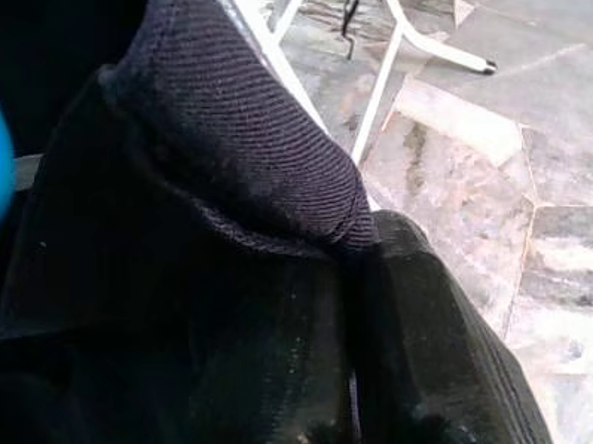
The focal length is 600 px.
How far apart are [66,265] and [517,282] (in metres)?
0.974

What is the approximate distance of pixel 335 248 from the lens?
0.075 metres

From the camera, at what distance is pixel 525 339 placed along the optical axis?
0.915 meters

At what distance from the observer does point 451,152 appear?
3.751 ft

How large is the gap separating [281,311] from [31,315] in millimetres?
52

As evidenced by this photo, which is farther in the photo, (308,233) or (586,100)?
(586,100)

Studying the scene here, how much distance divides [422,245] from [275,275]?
0.80 inches

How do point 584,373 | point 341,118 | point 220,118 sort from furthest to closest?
point 341,118, point 584,373, point 220,118

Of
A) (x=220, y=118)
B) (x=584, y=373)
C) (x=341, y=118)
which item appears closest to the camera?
(x=220, y=118)

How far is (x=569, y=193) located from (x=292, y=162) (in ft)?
3.699

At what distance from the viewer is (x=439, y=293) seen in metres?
0.067

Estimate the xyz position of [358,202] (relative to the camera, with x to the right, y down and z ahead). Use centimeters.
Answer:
(0.8, -0.3, 7.6)

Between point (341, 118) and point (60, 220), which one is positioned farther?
point (341, 118)

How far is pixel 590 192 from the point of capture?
1.075 meters

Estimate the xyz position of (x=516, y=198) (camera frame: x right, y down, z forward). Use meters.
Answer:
(0.402, -0.044, 1.073)

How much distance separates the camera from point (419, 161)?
113.4cm

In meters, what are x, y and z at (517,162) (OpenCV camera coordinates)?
(0.423, -0.114, 1.122)

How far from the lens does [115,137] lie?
6.8 centimetres

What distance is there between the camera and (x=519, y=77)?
4.137ft

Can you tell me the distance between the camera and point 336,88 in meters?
1.261

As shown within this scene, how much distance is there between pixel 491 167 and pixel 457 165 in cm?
6.5

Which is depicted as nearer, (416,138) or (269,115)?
(269,115)
